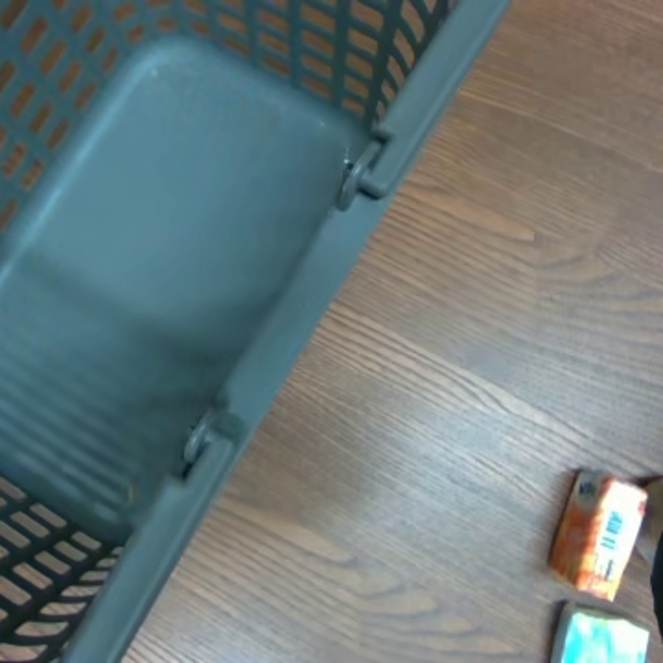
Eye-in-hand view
How far is the basket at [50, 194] laterally from where the fingertips are?
Answer: 195mm left
How far forward must the end effector still travel before its fingertips draw level with the basket?
Answer: 393mm
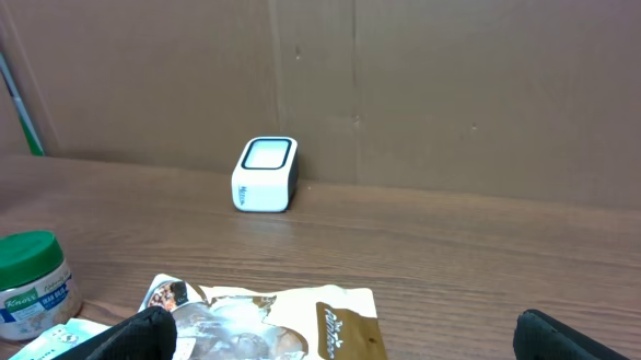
How far is the green round cap laterally from where the fingertips are?
Answer: 290mm left
How far forward must the end effector still travel before its fingertips draw level with the green round cap?
Answer: 197mm
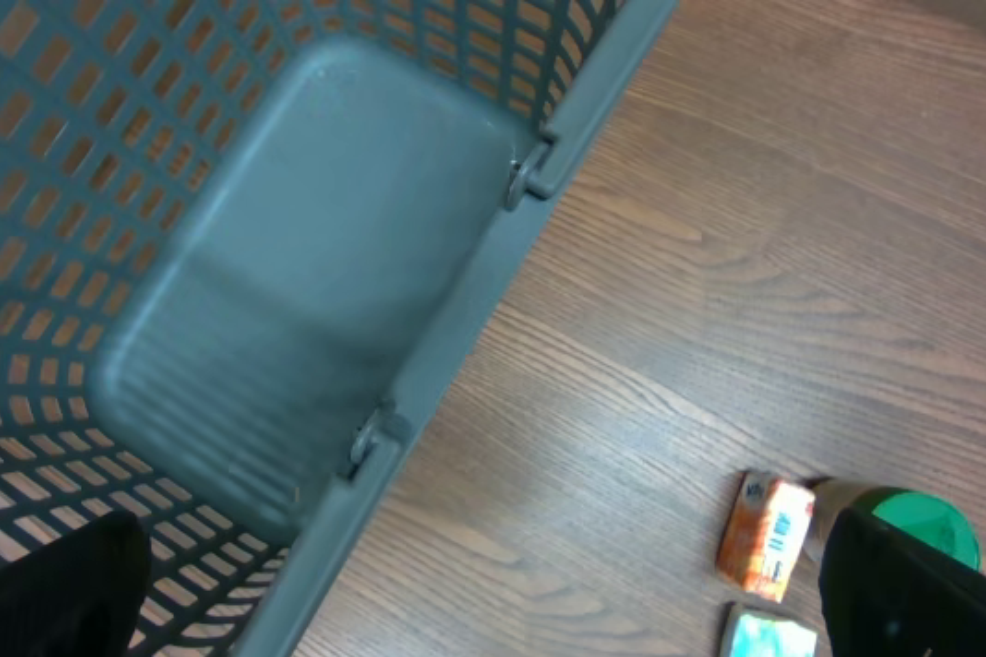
How far is the green round cap laterally from where the fingertips are?
Answer: 265mm right
How far forward must the end effector still travel before its fingertips draw level with the basket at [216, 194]?
Answer: 393mm
